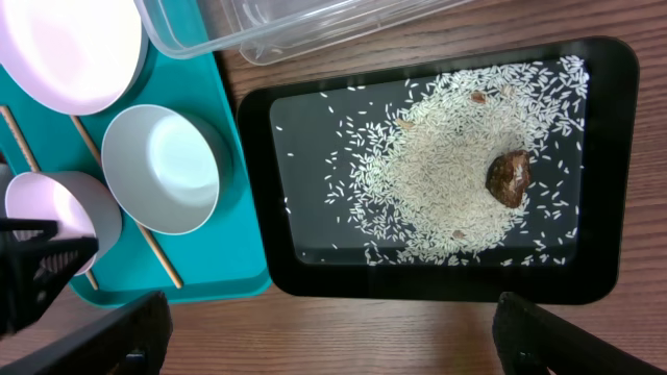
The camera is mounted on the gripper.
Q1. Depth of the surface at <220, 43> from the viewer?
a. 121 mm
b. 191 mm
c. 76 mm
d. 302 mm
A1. b.

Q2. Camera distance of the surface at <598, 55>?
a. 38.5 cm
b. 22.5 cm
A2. b.

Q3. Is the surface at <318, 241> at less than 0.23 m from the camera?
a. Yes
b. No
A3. b.

